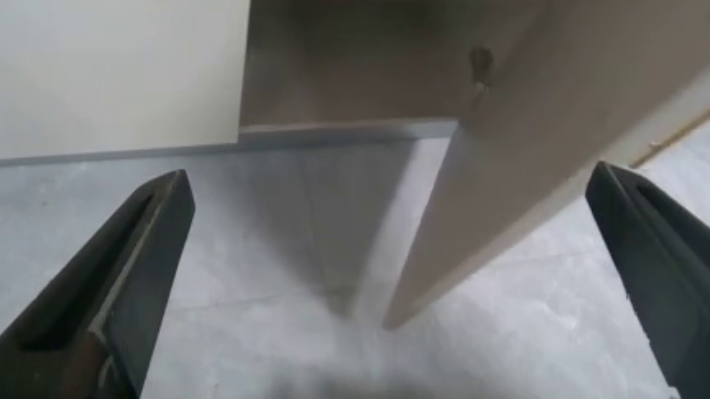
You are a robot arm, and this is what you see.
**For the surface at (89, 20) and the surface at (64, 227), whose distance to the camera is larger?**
The surface at (64, 227)

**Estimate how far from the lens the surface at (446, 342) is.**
87.4 centimetres

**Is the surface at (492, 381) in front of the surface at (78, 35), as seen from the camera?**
No

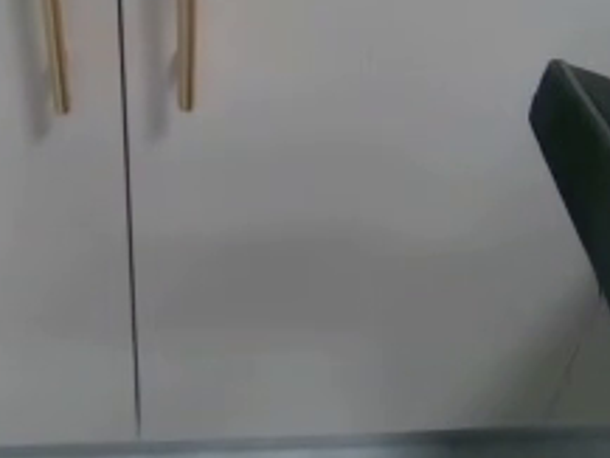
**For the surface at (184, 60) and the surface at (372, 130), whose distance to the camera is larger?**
The surface at (372, 130)

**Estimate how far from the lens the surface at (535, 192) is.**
72.5 centimetres

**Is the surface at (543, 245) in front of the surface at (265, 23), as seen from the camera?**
No

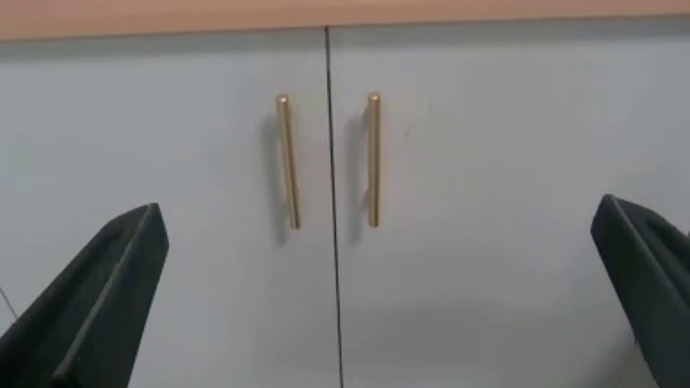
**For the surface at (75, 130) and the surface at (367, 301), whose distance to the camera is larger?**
The surface at (367, 301)

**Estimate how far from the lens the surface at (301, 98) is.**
51.7 centimetres

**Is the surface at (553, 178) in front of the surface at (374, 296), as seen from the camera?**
Yes

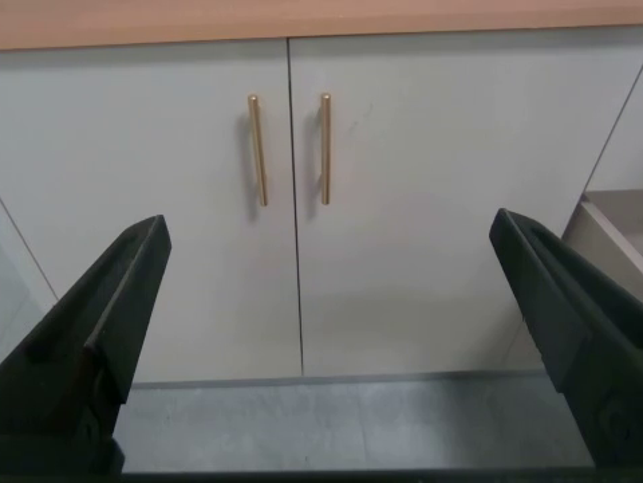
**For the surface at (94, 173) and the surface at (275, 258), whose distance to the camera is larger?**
The surface at (275, 258)

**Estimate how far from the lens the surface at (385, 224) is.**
62.2 centimetres

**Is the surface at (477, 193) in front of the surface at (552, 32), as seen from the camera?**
No

